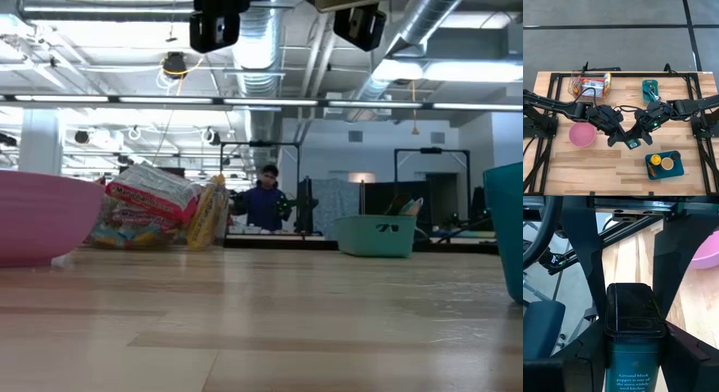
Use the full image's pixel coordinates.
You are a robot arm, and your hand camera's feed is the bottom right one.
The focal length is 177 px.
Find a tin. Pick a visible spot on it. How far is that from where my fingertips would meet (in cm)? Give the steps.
Where the fingertips would meet: at (633, 325), depth ≈ 10.9 cm
Tin: at (635, 332), depth ≈ 8.2 cm
Forward = object depth - fingertip depth = 8.2 - 10.9 = -2.7 cm
Right of the fingertips ≈ -0.2 cm
Down from the fingertips ≈ -0.1 cm
Total distance = √(forward² + right² + down²) = √((-2.7)² + (-0.2)² + (-0.1)²) = 2.7 cm
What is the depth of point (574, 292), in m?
2.133
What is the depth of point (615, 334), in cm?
8.0
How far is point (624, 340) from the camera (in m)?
0.080
